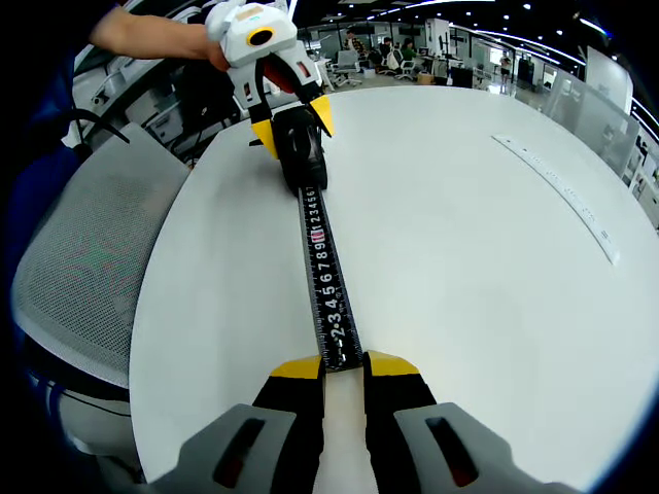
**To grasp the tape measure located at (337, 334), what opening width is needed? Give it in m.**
roughly 0.023 m

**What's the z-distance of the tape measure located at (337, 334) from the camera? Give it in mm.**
roughly 120 mm

